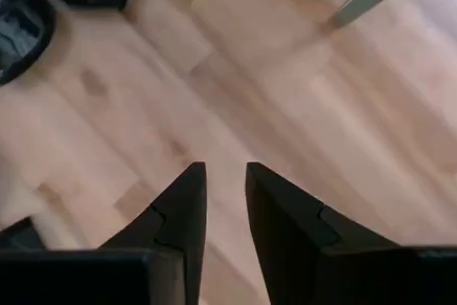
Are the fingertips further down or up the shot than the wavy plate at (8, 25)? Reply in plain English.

In the shot, the fingertips appear further down.

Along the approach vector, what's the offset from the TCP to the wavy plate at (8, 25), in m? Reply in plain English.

Only counting the approach direction, the wavy plate at (8, 25) is forward of the fingertip plane by 0.212 m.

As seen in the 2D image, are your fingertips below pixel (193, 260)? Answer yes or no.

No.

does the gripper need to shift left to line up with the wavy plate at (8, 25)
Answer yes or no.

yes

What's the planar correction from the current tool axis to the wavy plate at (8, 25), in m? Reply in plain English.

Aligning the claw with the wavy plate at (8, 25) in the gripper's own frame takes 0.177 m left and 0.027 m up.

